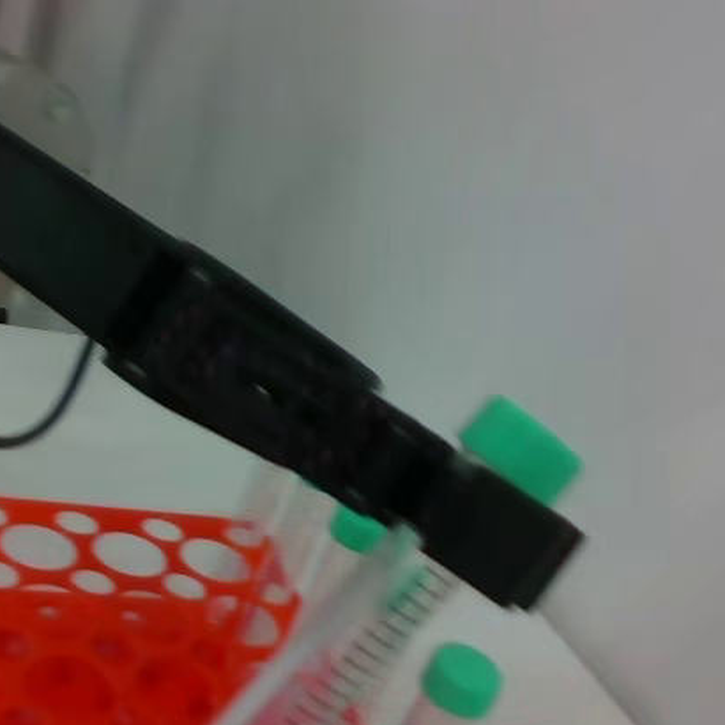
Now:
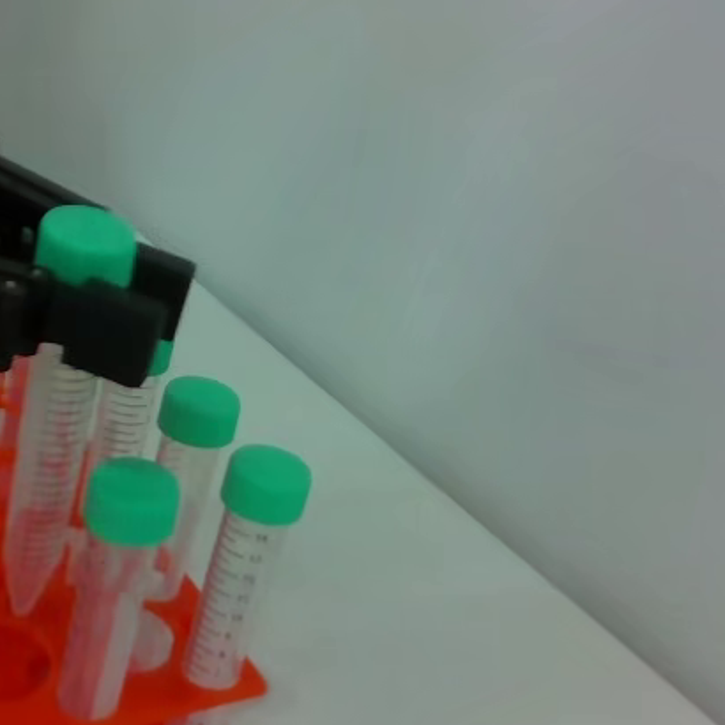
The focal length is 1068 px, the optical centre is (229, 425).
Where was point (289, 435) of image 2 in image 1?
[494, 650]
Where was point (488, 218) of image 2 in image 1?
out of view
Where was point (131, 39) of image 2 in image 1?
[389, 232]
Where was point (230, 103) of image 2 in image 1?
[478, 310]
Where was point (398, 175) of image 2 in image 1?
[643, 418]
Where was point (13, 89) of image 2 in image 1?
[264, 249]
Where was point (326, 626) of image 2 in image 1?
out of view
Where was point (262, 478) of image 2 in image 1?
out of view
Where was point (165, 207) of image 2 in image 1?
[394, 389]
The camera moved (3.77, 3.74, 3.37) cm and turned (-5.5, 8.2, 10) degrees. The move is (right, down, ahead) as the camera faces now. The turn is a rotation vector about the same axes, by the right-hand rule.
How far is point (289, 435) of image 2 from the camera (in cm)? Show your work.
Same point in image 1: (494, 650)
Lens distortion: small
With the camera's turn undone = (494, 650) rotated by (5.5, -8.2, -10) degrees = (359, 506)
Shift in y = 506 - 435 = 71 px
Pixels from centre = 506 - 425 = 81 px
Depth = (focal length × move down - pixels from centre × move ahead) / shift = (1068 × 3.74 - 81 × 3.37) / 71 = (3994.32 - 272.97) / 71 = 3721.35 / 71 = 52.4 cm
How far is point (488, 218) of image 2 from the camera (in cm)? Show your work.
Same point in image 1: out of view, so can't triangulate
Depth by eye ≈ 48.5 cm
